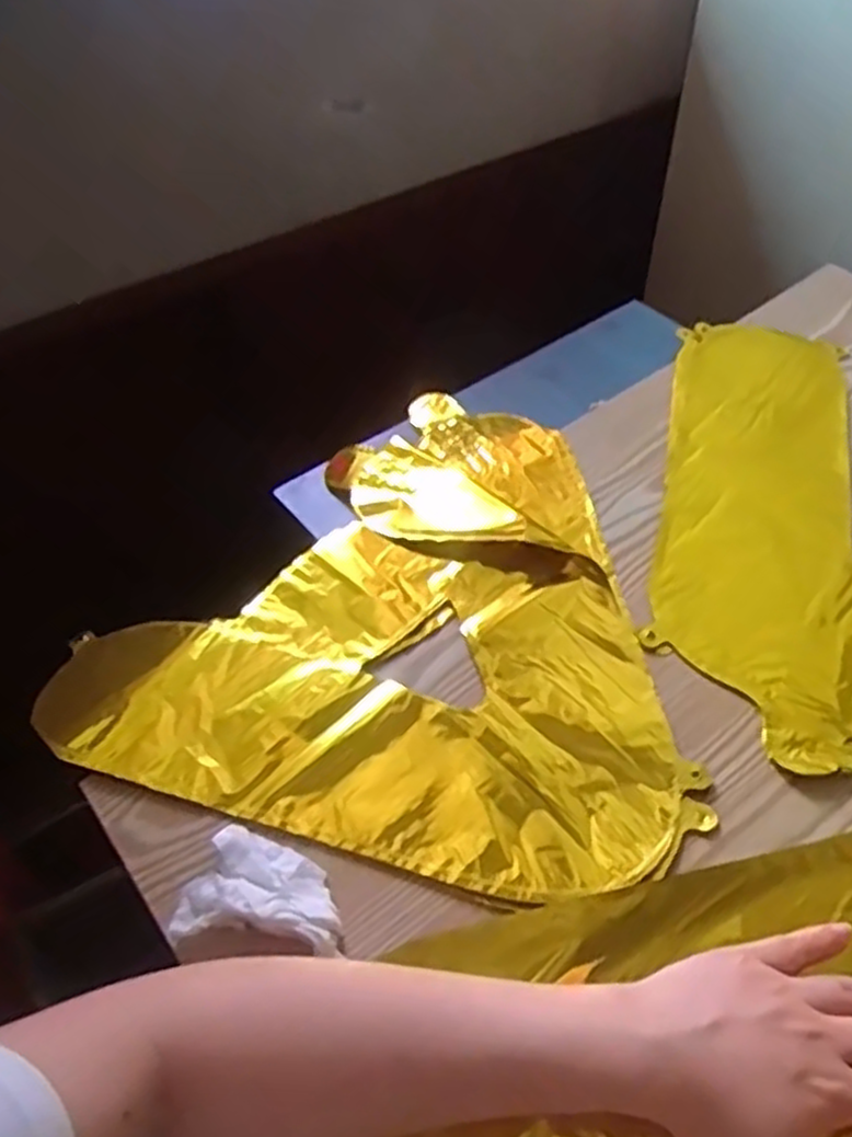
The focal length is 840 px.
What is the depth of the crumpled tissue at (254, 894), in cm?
41.8
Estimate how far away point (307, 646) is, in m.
0.542
